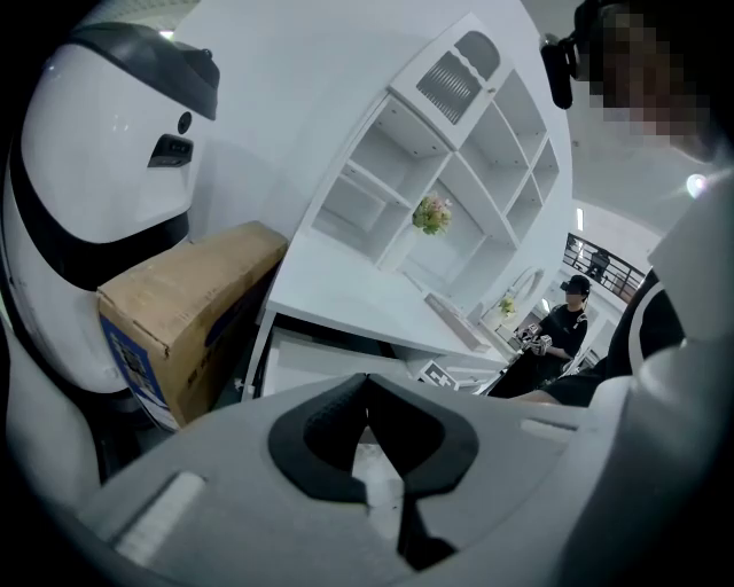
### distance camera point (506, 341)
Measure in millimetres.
I'd say 1317 millimetres.

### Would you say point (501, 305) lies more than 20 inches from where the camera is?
yes

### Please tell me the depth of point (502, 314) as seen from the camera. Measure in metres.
Roughly 1.345 metres.

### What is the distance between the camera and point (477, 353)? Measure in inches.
Looks like 19.7 inches.

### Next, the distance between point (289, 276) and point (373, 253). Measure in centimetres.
Estimated: 45.9 centimetres.

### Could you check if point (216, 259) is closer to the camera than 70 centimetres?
yes

